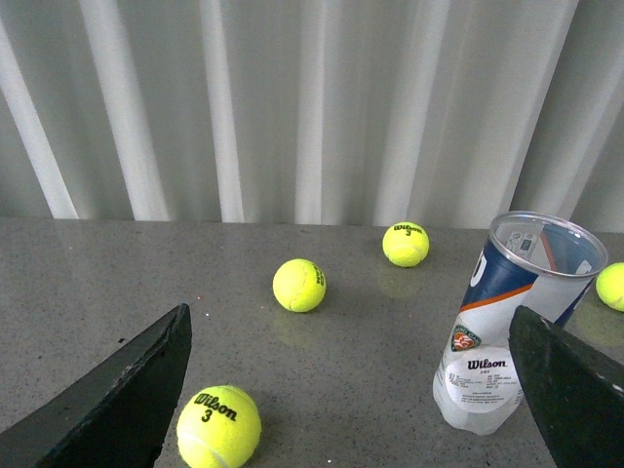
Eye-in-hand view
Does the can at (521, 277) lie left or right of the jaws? Should be right.
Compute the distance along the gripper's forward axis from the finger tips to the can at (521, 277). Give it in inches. Roughly 5.0 inches ahead of the tips.
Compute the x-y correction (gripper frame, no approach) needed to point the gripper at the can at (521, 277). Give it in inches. Shift 5.0 inches to the right and 3.1 inches down.
